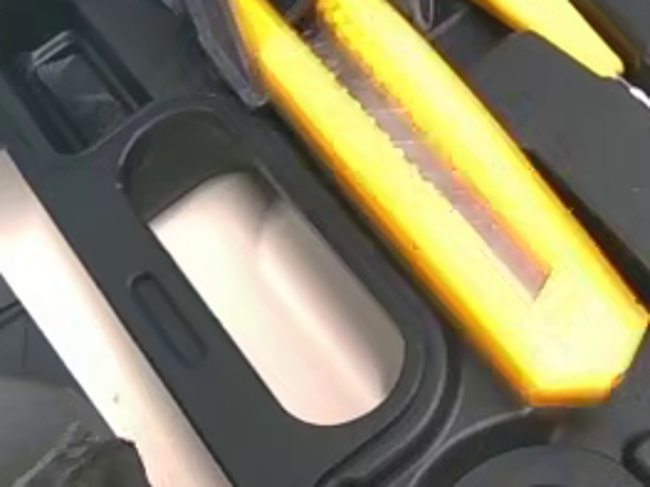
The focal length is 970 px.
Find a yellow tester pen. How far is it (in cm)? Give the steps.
Position in the image: (367, 90)
Edge pixels: (364, 207), (483, 107)
Apparent span = sqrt((483 - 364)^2 + (207 - 107)^2) = 155 px
True span: about 2.9 cm
Depth = focal length * true span / apparent span = 970 * 2.9 / 155 = 18.1 cm
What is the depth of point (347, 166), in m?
0.181
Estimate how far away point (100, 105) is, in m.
0.231
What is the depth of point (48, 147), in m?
0.205
